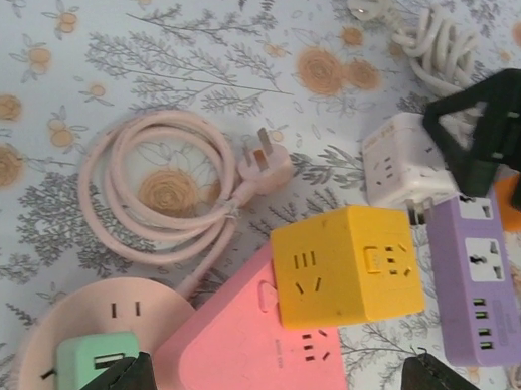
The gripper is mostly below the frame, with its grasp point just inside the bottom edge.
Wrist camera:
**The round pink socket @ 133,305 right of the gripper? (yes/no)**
no

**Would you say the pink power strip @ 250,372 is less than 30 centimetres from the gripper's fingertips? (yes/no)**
yes

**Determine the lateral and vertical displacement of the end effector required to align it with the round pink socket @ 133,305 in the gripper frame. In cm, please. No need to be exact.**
It's 7 centimetres to the left and 6 centimetres down in the gripper's frame.

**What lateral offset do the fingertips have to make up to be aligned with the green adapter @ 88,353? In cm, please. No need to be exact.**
7 centimetres to the left, approximately.

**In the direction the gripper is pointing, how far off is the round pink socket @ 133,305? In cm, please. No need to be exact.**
The round pink socket @ 133,305: 12 centimetres.

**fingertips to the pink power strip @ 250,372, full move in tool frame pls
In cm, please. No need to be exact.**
The TCP reaches the pink power strip @ 250,372 after a tool-frame translation of 1 centimetre to the left, 10 centimetres down and 10 centimetres forward.

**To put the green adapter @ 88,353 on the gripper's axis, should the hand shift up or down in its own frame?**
In gripper coordinates, the vertical direction toward the green adapter @ 88,353 is down.

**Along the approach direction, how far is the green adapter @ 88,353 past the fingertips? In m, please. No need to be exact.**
Something like 0.06 metres.

